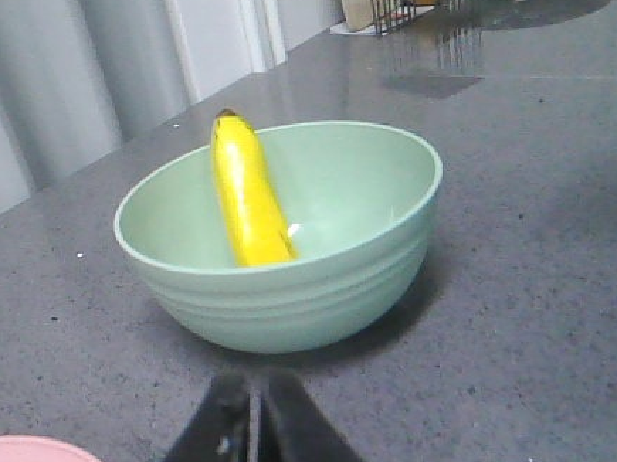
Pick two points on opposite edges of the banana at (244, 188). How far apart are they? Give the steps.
Real size ≈ 3.5 cm
Opposite edges: (218, 197), (268, 181)
Apparent size = √((268 - 218)² + (197 - 181)²) = 52 px
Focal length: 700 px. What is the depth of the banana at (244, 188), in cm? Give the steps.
Distance = focal length × real size / apparent size = 700 × 3.5 / 52 = 47.1 cm
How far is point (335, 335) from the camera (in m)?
0.383
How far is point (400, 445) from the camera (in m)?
0.351
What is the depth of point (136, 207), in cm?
44.1
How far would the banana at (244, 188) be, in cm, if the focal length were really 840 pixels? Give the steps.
Distance = focal length × real size / apparent size = 840 × 3.5 / 52 = 56.5 cm
